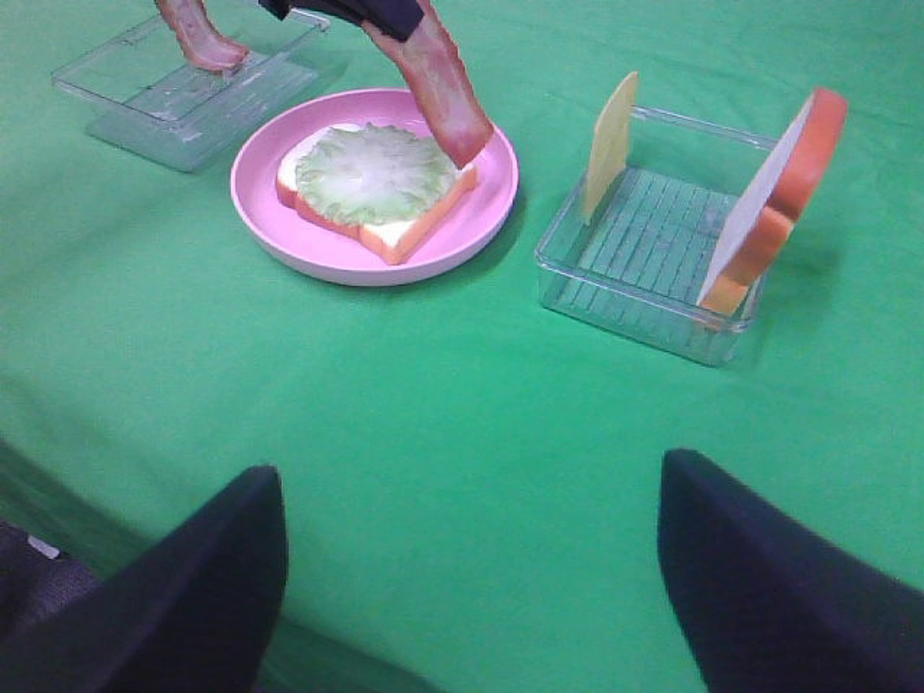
Q1. How distant is the plate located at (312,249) from the gripper fingertips?
A1. 400 millimetres

Q2. How distant is the bread located at (396,238) from the gripper fingertips?
A2. 377 millimetres

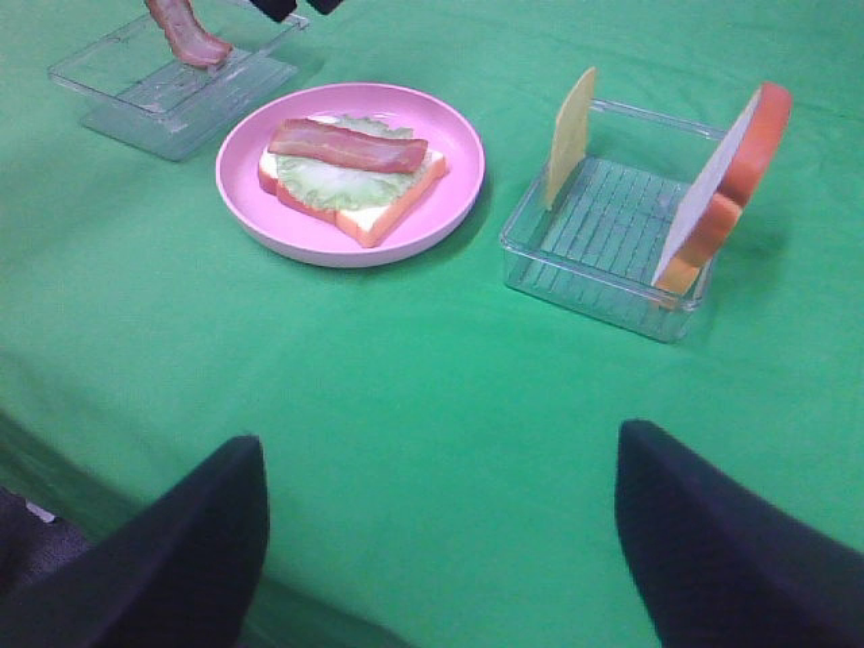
Q3. How distant is the bacon located at (307,138) from the gripper fingertips?
A3. 447 millimetres

Q4. How distant is the plate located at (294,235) from the gripper fingertips?
A4. 398 millimetres

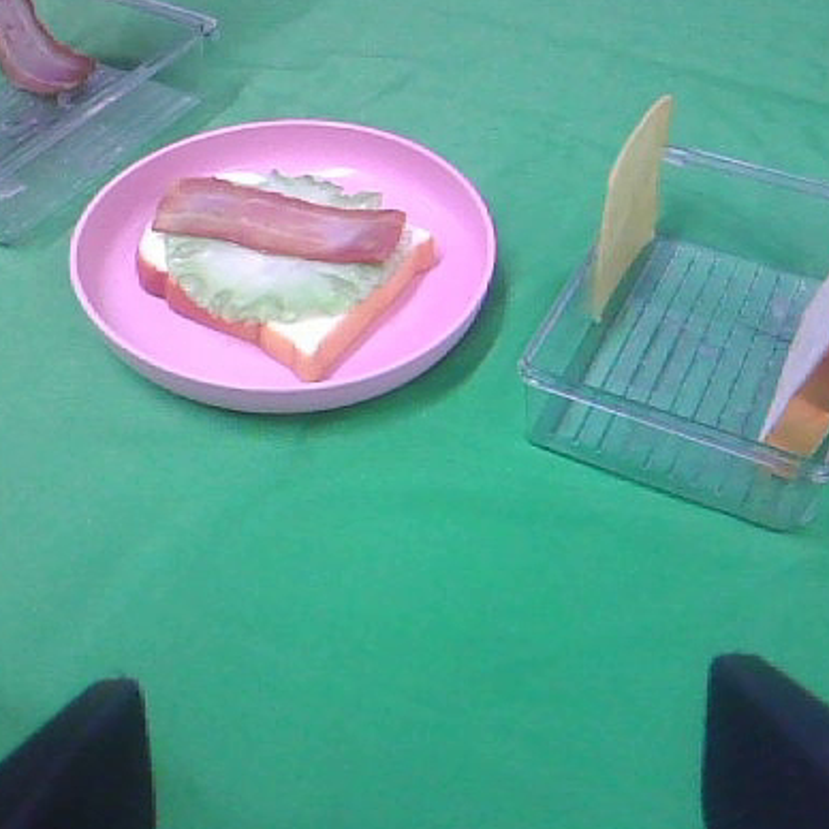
Q5. How distant is the plate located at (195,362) from the gripper fingertips?
A5. 398 millimetres

Q6. How distant is the bacon located at (210,208) from the gripper fingertips?
A6. 448 millimetres

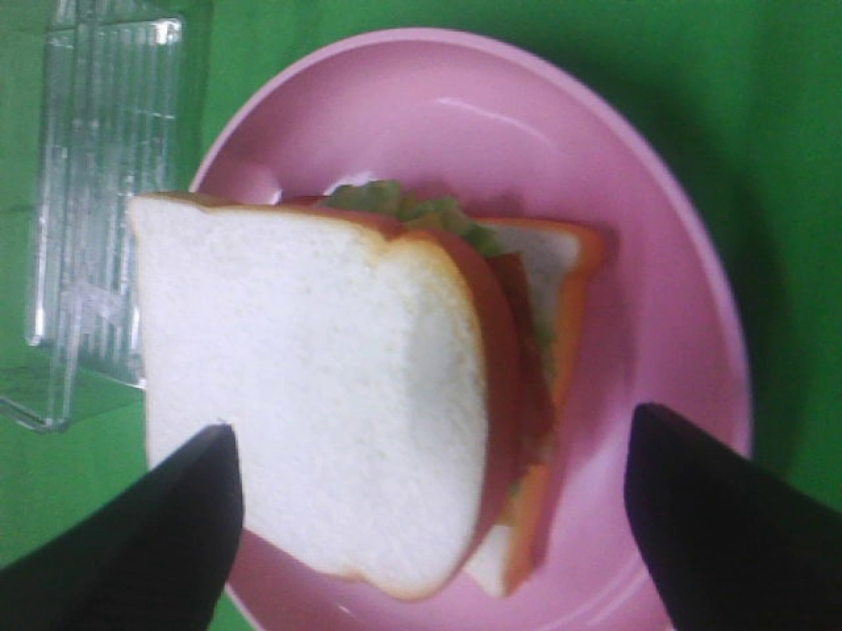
Q7. How distant is the bread located at (346,335) from the gripper fingertips?
A7. 59 millimetres

Q8. How distant is the plate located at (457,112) from the gripper fingertips?
A8. 123 millimetres

